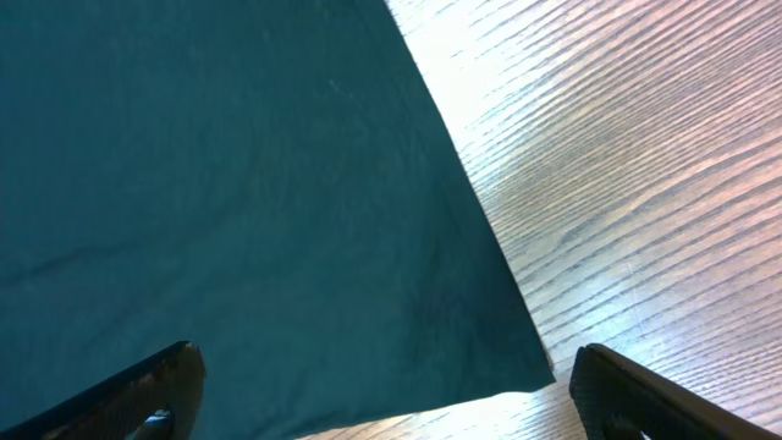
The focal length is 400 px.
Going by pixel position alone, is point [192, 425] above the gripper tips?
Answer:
No.
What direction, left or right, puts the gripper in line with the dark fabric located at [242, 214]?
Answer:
That's left.
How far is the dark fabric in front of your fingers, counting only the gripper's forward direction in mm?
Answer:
Roughly 206 mm ahead of the tips.
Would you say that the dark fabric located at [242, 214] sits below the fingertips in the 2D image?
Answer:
No.
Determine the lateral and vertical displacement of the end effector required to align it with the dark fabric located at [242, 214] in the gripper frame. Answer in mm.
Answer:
Go 113 mm left and 53 mm down.
